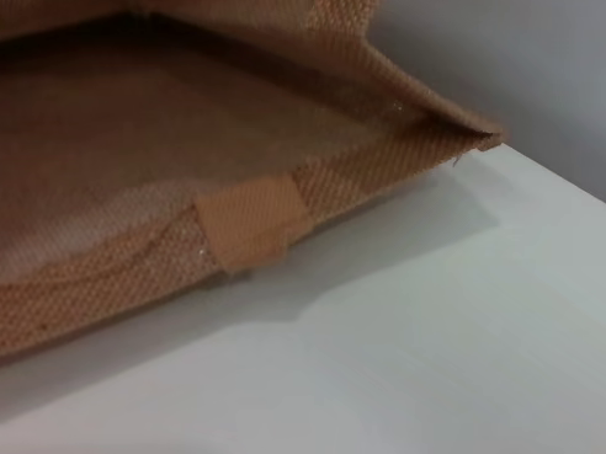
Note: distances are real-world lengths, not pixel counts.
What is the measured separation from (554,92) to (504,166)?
2.11 inches

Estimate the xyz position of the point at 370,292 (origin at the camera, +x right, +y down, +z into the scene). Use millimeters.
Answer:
(26, 25, 285)

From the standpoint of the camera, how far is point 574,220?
0.324m

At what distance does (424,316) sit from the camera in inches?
10.92

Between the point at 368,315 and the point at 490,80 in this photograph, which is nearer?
the point at 368,315

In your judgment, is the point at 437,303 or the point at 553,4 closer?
the point at 437,303

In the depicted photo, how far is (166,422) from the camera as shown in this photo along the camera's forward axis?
0.781ft

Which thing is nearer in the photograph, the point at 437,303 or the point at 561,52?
the point at 437,303

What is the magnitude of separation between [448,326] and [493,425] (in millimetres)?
43

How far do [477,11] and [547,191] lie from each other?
0.109 metres

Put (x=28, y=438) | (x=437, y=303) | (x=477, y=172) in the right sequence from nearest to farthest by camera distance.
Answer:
1. (x=28, y=438)
2. (x=437, y=303)
3. (x=477, y=172)

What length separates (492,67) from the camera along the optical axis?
0.397 meters

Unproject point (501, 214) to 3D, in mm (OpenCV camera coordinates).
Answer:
(87, -5, 325)

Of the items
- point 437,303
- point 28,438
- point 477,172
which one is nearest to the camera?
point 28,438

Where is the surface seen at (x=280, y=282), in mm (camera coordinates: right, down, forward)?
(-9, 21, 286)

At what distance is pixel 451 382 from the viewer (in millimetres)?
256

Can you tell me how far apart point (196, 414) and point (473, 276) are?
0.122m

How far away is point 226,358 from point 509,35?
0.228 m

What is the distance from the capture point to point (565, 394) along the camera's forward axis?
254mm

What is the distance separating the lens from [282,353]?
261 millimetres

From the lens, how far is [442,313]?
27.9cm

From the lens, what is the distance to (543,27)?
0.361 m

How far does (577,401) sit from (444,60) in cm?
22.8
